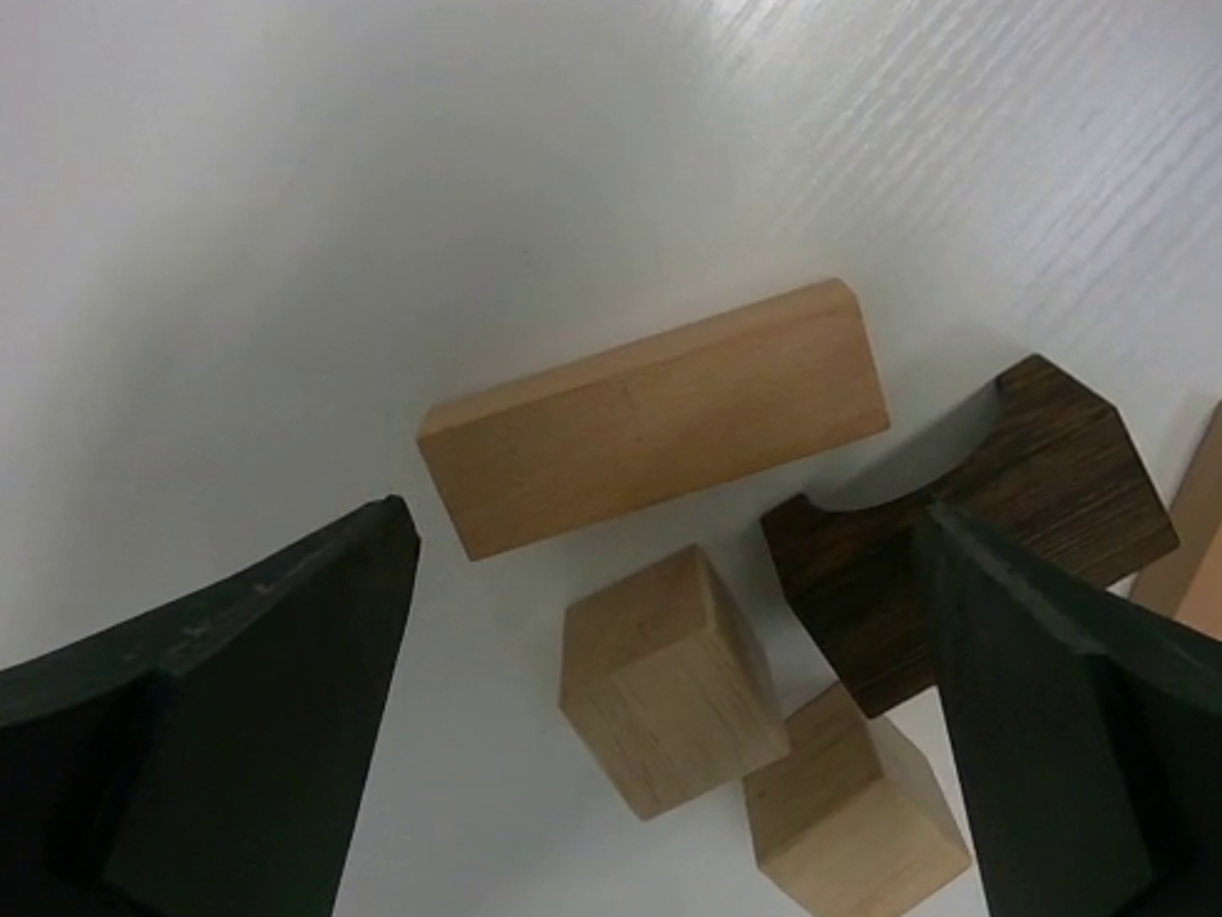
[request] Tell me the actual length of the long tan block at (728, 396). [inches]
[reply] 2.9 in.
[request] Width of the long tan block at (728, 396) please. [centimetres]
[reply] 2.6 cm.
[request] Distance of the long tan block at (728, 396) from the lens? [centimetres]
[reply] 15.8 cm.
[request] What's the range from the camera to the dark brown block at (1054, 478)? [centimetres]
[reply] 15.5 cm.
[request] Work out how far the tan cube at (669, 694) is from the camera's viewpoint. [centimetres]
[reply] 15.8 cm.
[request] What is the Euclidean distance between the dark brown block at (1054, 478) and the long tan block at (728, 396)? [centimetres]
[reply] 5.3 cm.
